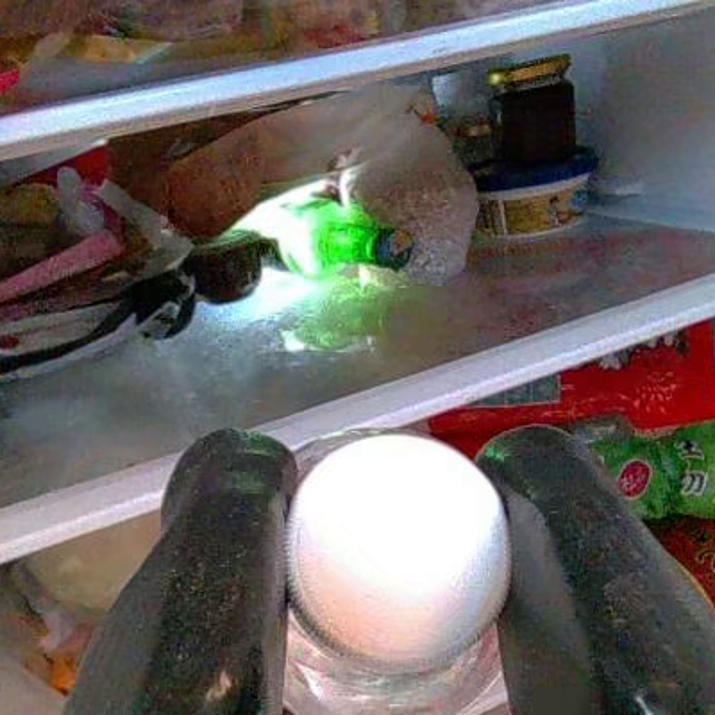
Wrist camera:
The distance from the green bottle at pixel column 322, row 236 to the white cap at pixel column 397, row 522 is 51.2 cm.
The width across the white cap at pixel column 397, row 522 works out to 2.4 cm.
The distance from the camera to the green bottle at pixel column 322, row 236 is 56.8 cm.
